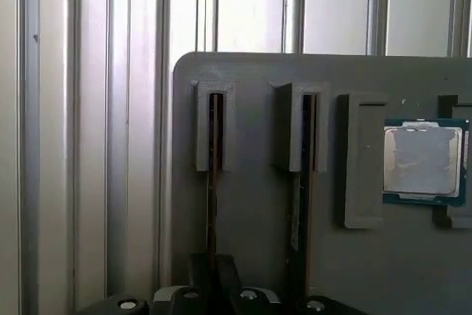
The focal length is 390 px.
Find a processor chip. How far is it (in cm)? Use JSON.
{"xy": [424, 150], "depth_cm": 16.4}
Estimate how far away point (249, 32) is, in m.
0.172
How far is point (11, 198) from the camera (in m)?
0.172
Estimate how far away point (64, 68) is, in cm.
16.9
